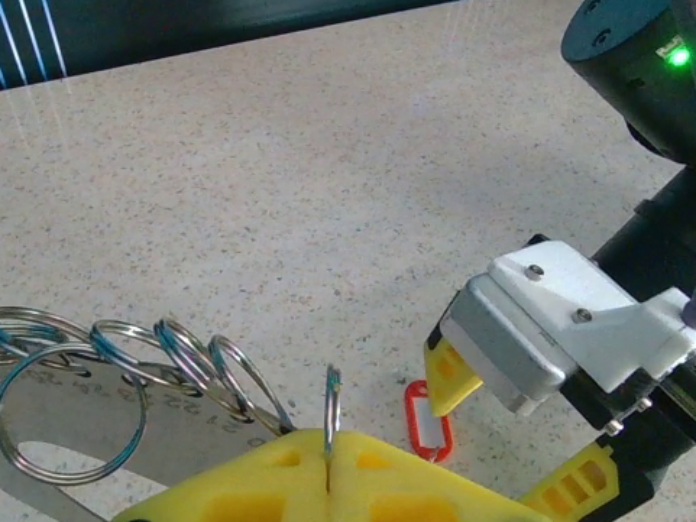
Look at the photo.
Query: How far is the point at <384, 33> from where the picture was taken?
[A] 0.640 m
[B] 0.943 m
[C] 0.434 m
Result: A
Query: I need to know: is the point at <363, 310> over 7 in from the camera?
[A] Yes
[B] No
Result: A
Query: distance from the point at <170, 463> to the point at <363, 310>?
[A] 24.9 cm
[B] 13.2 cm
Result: A
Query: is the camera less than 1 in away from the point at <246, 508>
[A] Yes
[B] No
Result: B
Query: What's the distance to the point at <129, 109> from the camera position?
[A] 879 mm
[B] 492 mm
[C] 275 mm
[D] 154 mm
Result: B
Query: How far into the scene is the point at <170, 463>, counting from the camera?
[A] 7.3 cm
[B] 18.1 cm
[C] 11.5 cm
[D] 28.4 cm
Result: C
